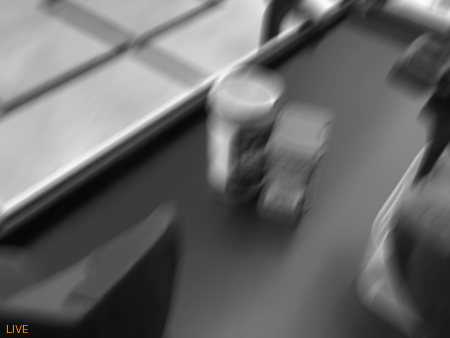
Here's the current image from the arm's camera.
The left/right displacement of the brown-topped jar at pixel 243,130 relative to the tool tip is 1.4 cm to the left.
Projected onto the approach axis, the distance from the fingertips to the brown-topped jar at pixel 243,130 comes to 26.3 cm.
